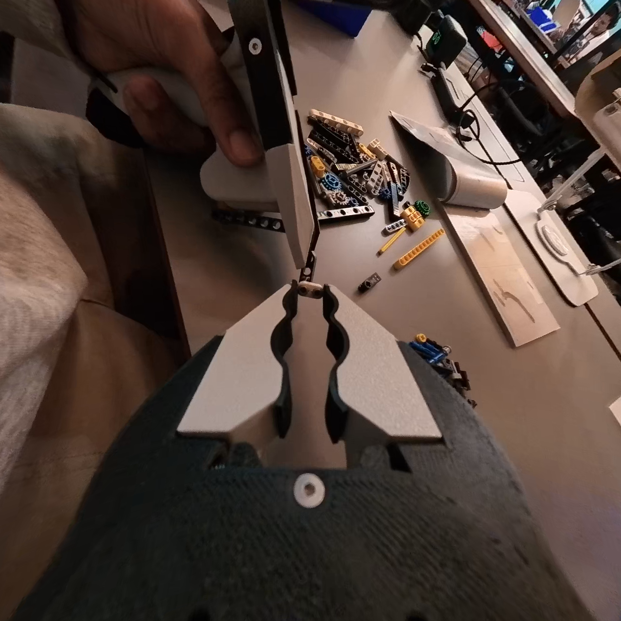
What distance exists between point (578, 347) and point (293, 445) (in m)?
0.43

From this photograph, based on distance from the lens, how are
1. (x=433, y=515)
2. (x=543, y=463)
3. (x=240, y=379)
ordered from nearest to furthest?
(x=433, y=515) < (x=240, y=379) < (x=543, y=463)

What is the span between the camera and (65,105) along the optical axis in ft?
0.90

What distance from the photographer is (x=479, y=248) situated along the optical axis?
0.32 m

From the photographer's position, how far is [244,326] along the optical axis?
0.10 meters

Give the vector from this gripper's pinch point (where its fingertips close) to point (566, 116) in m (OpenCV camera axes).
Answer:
(1.255, -0.935, 1.125)

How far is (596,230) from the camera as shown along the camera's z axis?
1.66 m

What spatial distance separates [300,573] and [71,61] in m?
0.23

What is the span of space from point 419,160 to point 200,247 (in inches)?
13.11

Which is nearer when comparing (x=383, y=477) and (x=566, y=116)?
(x=383, y=477)

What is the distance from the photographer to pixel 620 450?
29.6 cm

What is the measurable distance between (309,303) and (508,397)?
213 millimetres

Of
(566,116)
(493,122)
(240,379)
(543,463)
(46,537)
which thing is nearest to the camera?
(240,379)

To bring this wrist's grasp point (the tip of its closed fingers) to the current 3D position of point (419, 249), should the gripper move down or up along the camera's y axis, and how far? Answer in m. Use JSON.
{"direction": "up", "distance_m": 0.046}

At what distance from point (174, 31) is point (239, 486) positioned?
0.18 m

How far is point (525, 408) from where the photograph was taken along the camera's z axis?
24.9cm

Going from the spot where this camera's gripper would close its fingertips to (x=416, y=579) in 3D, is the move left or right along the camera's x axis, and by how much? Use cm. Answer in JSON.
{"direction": "right", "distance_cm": 1.6}

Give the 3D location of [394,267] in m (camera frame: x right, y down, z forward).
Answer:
(0.079, -0.040, 0.244)

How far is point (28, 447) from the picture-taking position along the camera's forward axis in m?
0.11

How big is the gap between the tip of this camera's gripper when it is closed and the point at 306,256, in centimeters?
1.8

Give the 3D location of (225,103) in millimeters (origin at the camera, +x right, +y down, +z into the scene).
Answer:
(-42, -101, 128)

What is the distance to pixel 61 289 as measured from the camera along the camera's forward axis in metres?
0.11

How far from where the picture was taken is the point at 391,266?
9.57 inches

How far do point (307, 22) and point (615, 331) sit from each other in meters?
0.69

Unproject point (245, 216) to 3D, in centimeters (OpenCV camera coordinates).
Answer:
(-4.1, -5.9, 16.5)

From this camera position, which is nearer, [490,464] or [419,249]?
[490,464]

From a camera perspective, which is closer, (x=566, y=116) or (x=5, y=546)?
(x=5, y=546)
